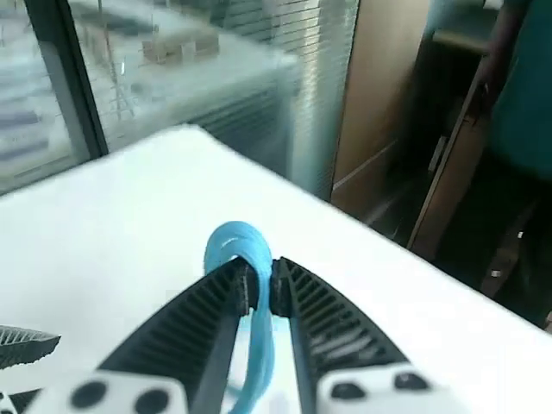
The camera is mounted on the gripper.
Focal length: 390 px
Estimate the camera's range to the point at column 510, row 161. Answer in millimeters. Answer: Looks like 901 mm.
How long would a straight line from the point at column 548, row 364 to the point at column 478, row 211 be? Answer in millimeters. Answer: Approximately 636 mm.
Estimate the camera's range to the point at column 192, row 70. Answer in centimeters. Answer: It's about 74.6 cm away.
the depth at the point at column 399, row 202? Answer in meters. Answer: That's 1.641 m.
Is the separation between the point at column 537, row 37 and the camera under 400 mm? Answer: no
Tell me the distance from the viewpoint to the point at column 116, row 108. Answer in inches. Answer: Estimated at 26.2 in.
